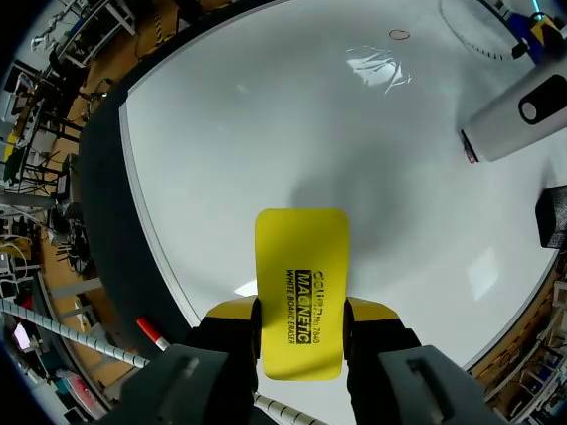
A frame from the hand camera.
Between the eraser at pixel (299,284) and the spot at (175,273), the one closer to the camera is the eraser at pixel (299,284).
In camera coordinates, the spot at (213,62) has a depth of 19.6 cm.
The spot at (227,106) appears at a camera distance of 18.8 cm.
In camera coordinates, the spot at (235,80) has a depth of 18.9 cm.
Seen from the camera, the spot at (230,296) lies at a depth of 18.1 cm.
